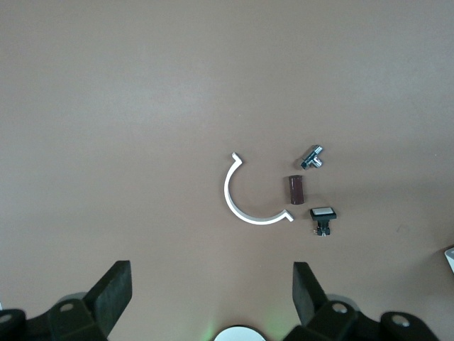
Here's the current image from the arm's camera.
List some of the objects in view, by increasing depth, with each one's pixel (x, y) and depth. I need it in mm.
1. dark brown cylinder: [296, 182], 596 mm
2. white curved plastic piece: [237, 211], 625 mm

